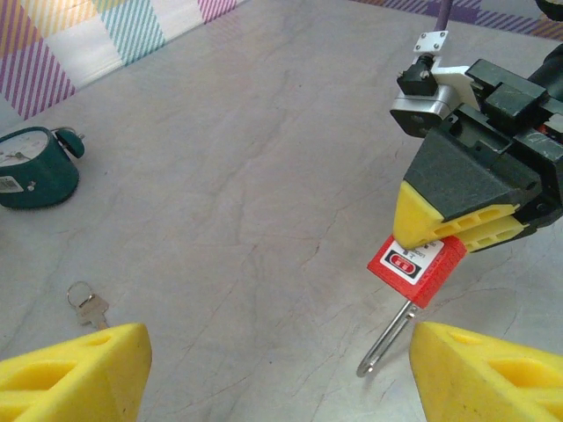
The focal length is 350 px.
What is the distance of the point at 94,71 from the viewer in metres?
0.542

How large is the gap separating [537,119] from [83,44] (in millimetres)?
582

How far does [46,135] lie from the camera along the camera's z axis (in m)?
0.365

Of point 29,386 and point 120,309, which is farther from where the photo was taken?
point 120,309

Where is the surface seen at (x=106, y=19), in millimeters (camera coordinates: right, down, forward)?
(-260, -295, 523)

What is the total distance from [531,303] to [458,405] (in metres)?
0.225

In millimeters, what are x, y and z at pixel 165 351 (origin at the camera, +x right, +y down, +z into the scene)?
(-82, 103, 255)

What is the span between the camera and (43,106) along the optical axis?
20.19 inches

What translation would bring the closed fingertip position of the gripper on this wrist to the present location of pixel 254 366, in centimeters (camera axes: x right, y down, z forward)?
(-1.6, 7.3, 14.8)

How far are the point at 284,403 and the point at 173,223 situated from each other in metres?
0.189

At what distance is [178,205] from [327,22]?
0.425 metres

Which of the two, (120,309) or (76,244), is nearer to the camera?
(120,309)

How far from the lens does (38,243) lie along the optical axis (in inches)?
13.39

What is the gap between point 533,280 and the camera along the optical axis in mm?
253

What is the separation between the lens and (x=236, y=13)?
0.646 m

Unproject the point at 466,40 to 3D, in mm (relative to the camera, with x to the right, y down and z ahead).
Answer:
(266, -240, 479)

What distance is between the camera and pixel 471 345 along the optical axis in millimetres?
76

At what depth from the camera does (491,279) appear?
258 millimetres

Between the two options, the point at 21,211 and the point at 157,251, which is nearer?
the point at 157,251

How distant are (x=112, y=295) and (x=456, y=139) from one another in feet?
0.928

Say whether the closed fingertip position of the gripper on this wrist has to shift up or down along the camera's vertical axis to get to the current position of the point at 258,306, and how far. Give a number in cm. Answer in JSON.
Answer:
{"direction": "down", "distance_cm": 3.8}

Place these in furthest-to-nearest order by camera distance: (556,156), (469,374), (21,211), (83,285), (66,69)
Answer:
1. (66,69)
2. (21,211)
3. (83,285)
4. (556,156)
5. (469,374)

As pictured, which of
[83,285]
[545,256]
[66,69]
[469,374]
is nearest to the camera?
[469,374]

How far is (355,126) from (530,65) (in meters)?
0.242

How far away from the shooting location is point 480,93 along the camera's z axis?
0.601 feet

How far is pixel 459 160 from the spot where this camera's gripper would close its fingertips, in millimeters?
144

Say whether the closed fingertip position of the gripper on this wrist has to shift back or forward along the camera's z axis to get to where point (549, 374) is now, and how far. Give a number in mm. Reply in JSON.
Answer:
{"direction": "back", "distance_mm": 27}
